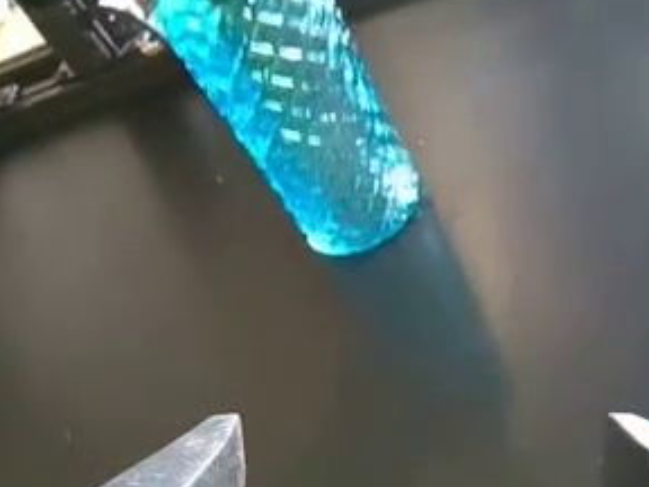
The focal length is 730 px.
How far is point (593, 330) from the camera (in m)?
0.242
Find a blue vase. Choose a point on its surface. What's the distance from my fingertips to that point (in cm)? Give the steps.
Where the fingertips would meet: at (441, 444), depth ≈ 10.9 cm
Blue vase: at (249, 19), depth ≈ 22.7 cm
Forward = object depth - fingertip depth = 22.7 - 10.9 = 11.8 cm
Right of the fingertips ≈ -4.8 cm
Down from the fingertips ≈ -11.2 cm
Distance = √(forward² + right² + down²) = √(11.8² + (-4.8)² + (-11.2)²) = 17.0 cm
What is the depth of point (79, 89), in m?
0.444
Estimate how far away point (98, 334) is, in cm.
33.6
